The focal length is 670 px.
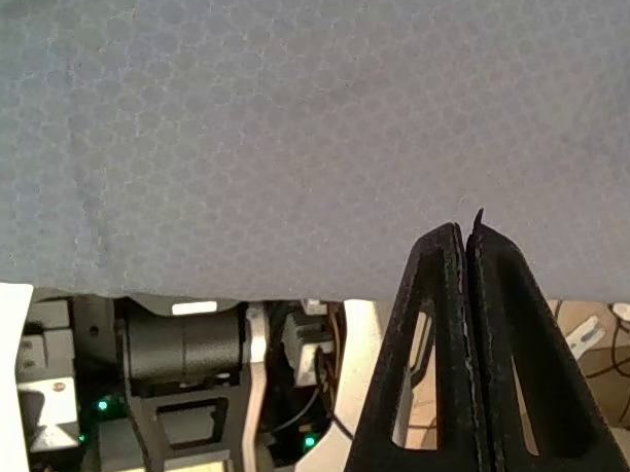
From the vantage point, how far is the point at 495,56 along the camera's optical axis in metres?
0.24

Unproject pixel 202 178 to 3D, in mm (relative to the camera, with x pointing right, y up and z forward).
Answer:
(-38, 19, 237)

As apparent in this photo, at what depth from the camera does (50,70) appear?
0.20 m

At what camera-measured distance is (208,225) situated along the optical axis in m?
0.25

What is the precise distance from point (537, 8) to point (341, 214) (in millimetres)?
104

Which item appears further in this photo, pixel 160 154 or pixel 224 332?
pixel 224 332

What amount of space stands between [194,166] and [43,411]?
0.55 meters

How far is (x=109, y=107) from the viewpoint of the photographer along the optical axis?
21.3cm

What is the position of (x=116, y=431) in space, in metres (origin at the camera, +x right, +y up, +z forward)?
(-0.220, -0.221, 0.776)

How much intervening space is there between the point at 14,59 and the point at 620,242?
270 millimetres

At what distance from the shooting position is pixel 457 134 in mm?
254

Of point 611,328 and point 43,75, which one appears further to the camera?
point 611,328

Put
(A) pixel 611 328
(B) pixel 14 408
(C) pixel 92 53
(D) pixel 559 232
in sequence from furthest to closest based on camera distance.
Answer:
1. (A) pixel 611 328
2. (B) pixel 14 408
3. (D) pixel 559 232
4. (C) pixel 92 53

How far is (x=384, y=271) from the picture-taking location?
0.967 ft

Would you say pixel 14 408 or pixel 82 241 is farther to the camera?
pixel 14 408

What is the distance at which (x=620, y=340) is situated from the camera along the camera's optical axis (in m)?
1.28

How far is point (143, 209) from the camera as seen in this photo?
240mm

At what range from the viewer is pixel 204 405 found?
0.75m

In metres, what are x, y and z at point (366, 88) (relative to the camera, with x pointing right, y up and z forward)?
(0.018, 0.050, 0.232)

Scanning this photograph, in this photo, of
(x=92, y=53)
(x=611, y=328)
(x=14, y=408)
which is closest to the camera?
(x=92, y=53)

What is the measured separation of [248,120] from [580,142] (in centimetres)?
14.1

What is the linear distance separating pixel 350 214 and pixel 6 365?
471 millimetres

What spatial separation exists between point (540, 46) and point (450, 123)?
0.142 feet
